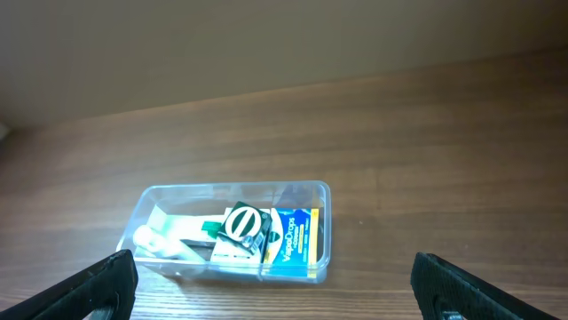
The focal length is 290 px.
forward reach from the gripper tips to the green Zam-Buk box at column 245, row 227: 28.1 centimeters
the green Zam-Buk box L-R distance from jaws: left by 5.6 centimeters
